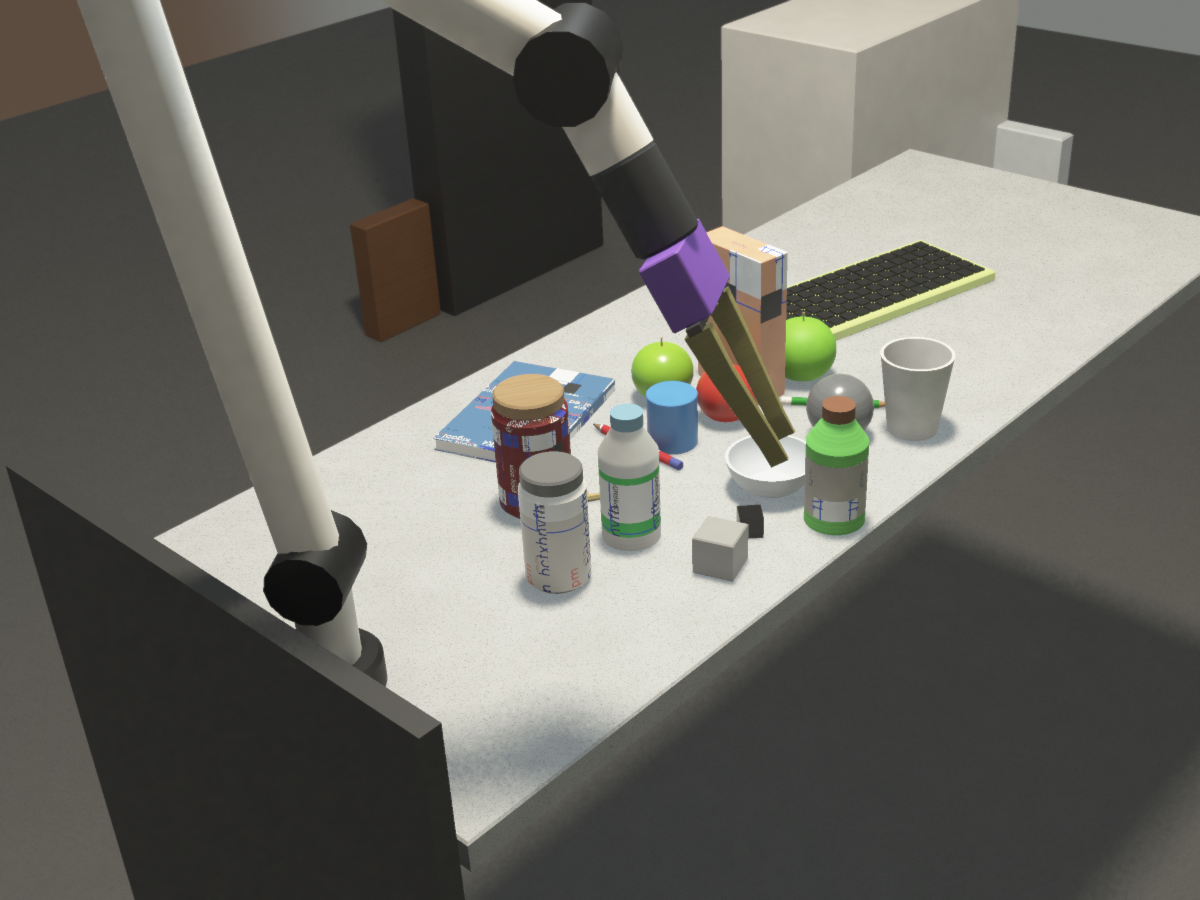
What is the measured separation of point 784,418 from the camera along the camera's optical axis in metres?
1.068

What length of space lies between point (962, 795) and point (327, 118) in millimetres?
3801

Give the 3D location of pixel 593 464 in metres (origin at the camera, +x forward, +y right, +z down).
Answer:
(1.511, -0.007, 0.015)

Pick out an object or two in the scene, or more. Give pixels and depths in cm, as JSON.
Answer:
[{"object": "jar", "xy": [554, 522], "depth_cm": 127.9}, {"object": "keyboard", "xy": [884, 287], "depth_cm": 180.2}]

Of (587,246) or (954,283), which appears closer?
(954,283)

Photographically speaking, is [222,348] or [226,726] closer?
[222,348]

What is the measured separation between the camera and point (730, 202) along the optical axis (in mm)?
2951

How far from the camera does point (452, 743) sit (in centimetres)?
116.4

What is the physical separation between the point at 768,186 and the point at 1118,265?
1.093 m

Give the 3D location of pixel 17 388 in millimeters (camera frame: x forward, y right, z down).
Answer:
(3648, -1432, -151)

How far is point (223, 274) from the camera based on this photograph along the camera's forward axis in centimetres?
102.1

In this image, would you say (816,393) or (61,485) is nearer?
(61,485)

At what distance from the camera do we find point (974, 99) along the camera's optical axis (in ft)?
9.746

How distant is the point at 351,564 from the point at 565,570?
0.223 m

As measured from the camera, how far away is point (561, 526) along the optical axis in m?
1.282

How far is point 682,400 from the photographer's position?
1498mm

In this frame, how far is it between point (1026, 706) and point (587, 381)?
123.6cm

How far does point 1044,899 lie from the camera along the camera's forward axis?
2.139 meters
